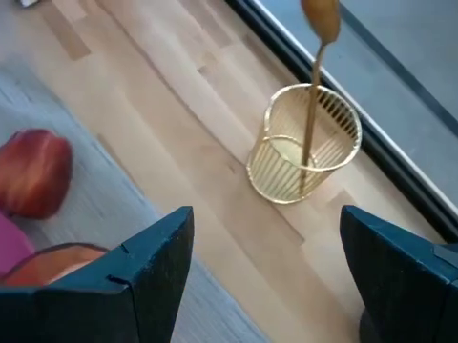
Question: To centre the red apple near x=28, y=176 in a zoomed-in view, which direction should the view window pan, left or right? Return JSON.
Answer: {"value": "left"}

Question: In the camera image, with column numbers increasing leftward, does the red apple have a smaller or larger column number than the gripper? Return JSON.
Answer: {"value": "larger"}

